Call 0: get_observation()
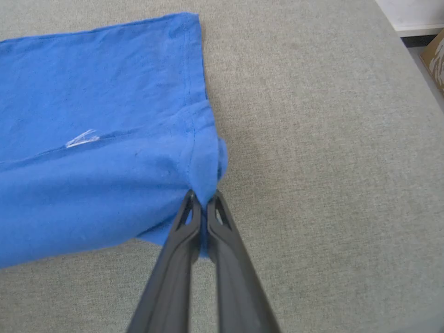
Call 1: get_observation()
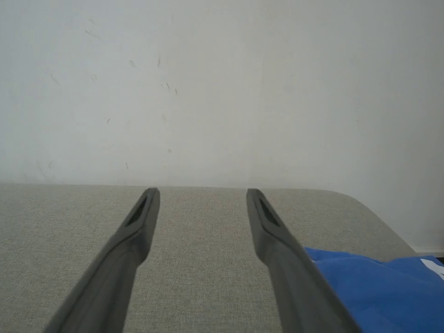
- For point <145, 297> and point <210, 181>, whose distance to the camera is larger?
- point <210, 181>
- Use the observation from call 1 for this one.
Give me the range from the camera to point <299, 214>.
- approximately 42 centimeters
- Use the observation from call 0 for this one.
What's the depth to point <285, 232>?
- approximately 18 centimeters
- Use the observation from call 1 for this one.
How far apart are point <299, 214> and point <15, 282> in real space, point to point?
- approximately 43 centimeters
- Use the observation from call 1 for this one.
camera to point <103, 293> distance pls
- approximately 6 centimeters
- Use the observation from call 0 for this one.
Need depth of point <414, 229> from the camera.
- approximately 18 centimeters
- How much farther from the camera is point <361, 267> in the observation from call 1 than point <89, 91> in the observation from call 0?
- 6 centimeters
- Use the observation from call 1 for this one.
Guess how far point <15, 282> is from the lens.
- approximately 24 centimeters
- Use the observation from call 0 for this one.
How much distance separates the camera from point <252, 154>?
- approximately 19 centimeters
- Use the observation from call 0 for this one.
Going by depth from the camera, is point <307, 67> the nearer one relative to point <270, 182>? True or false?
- false
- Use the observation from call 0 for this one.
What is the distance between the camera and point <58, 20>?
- approximately 24 centimeters
